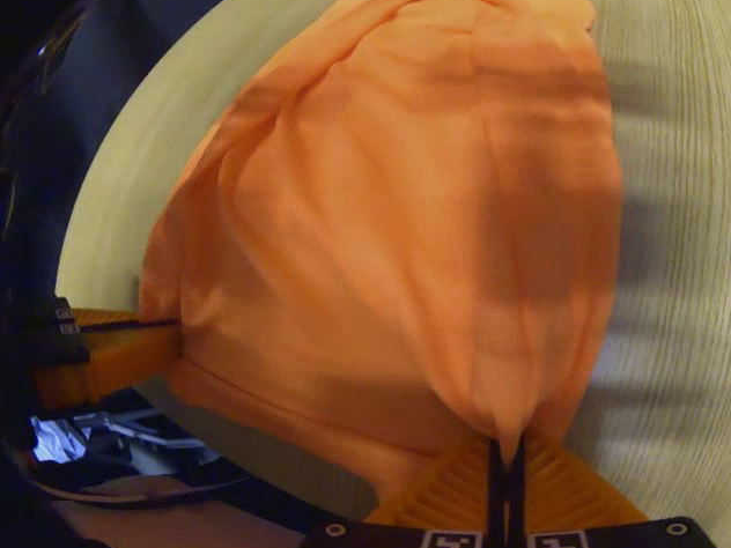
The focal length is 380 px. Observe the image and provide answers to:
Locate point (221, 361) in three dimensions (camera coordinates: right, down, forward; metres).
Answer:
(-0.099, 0.061, 0.226)

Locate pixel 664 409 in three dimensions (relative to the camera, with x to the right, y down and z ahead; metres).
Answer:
(0.117, 0.067, 0.106)

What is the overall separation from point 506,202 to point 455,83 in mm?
87

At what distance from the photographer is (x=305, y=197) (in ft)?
0.675

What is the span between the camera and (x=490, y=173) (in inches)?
5.91

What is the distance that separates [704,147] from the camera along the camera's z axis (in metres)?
0.108

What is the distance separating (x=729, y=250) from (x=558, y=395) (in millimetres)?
105

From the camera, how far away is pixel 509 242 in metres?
0.141

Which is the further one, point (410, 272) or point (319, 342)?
point (319, 342)

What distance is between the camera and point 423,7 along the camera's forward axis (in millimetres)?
201

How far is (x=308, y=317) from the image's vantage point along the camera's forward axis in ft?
0.638

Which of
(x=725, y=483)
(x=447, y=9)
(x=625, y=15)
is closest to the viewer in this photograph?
(x=725, y=483)

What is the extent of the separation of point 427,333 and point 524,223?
6.6cm

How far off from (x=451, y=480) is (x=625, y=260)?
120 millimetres

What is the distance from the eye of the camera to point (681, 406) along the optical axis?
102 mm

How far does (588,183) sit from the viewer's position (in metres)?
0.131

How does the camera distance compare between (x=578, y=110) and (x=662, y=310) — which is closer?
(x=662, y=310)

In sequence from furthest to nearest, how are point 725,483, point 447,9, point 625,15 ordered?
point 447,9
point 625,15
point 725,483

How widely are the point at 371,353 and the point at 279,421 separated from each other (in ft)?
0.264

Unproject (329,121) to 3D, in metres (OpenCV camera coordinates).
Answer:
(-0.030, -0.105, 0.215)

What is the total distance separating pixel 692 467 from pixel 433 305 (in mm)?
146

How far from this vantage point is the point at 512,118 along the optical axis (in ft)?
0.490

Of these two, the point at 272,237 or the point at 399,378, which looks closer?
the point at 399,378
